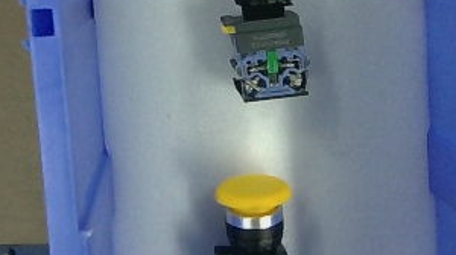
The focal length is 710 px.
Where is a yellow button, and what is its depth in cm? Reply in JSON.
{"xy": [253, 195], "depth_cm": 37.1}
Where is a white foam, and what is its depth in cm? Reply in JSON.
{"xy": [347, 144], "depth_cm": 39.5}
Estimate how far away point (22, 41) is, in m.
0.413
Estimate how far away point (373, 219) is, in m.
0.398
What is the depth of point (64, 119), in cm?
28.6
